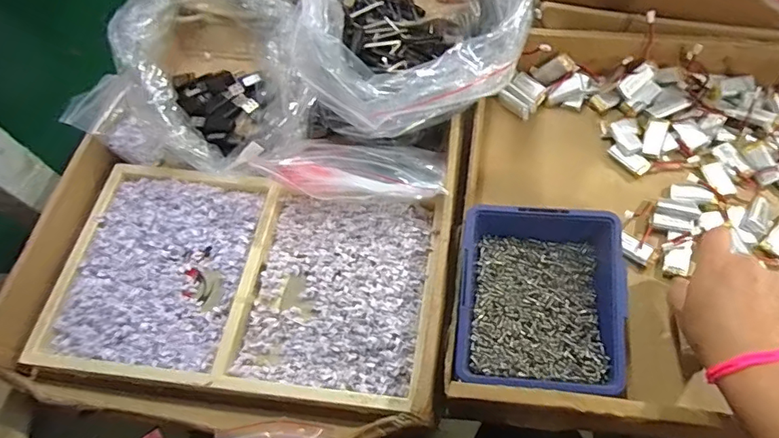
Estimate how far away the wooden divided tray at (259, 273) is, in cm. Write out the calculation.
Edges: (49, 294), (439, 336)
Actual size ≈ 34.3 cm
Size in pixels = √((439 - 49)² + (336 - 294)²) = 392 px
Focal length ≈ 480 px
Depth = focal length · actual size / size in pixels = 480 · 34.3 / 392 = 42.0 cm
